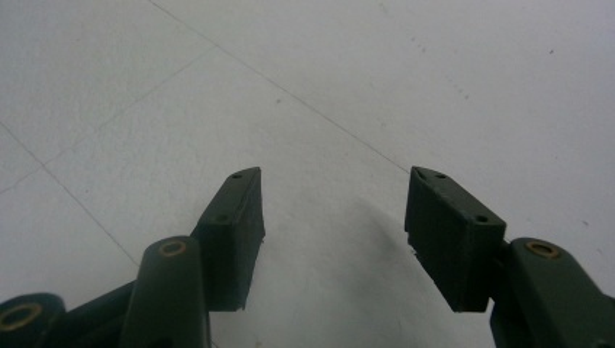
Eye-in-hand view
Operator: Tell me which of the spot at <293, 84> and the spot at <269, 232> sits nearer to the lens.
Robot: The spot at <269, 232>.
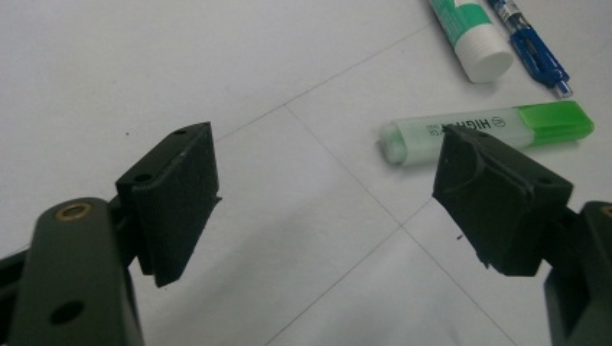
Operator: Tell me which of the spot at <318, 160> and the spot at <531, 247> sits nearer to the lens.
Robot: The spot at <531, 247>.
